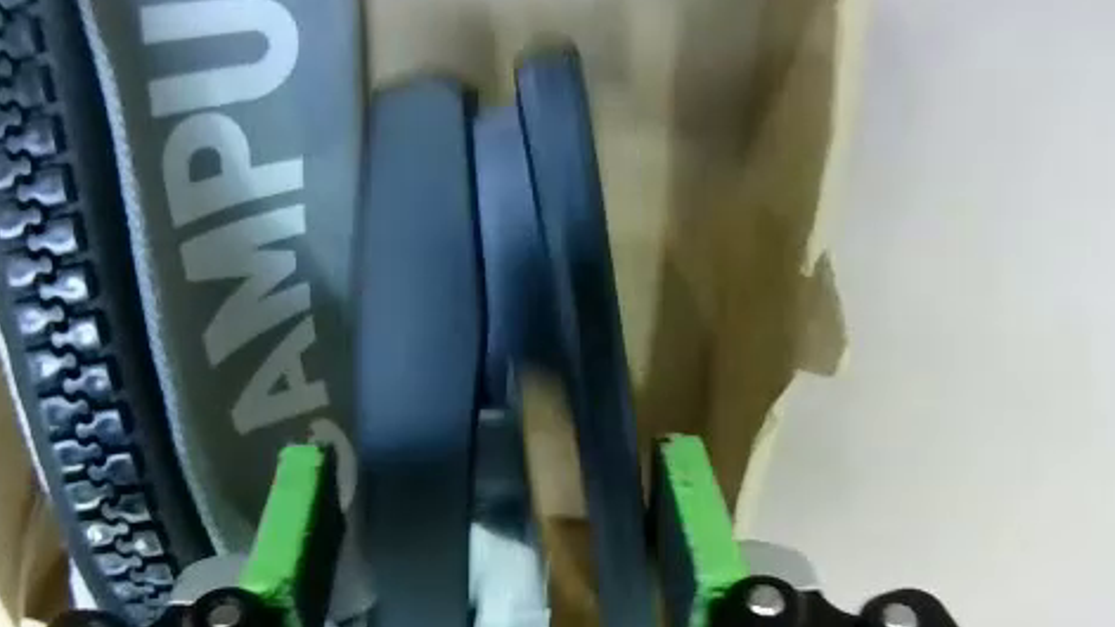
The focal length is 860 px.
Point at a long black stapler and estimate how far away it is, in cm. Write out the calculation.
Pixel: (413, 353)
Edge pixels: (357, 396), (629, 373)
Size in the image = √((629 - 357)² + (396 - 373)²) = 273 px
True size ≈ 5.0 cm
Depth = focal length × true size / size in the image = 860 × 5.0 / 273 = 15.8 cm
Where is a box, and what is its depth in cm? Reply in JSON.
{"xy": [822, 48], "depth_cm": 13.1}
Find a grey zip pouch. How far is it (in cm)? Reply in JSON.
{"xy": [202, 48], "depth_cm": 16.6}
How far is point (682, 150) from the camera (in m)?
0.206
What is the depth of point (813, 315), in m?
0.143
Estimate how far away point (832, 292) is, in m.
0.142
